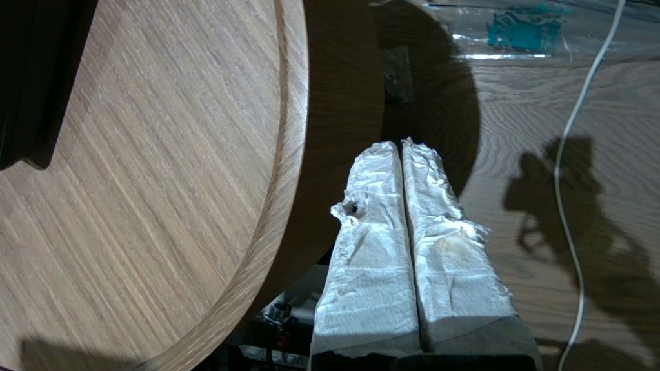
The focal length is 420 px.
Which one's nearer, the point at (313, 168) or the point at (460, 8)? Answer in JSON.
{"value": "point at (313, 168)"}
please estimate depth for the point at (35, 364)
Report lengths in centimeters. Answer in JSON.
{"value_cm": 28.1}
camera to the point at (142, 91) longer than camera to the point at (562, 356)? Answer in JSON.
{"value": false}
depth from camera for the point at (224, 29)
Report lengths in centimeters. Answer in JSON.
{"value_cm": 20.1}
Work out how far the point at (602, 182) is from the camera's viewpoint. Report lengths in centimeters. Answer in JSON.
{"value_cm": 67.4}
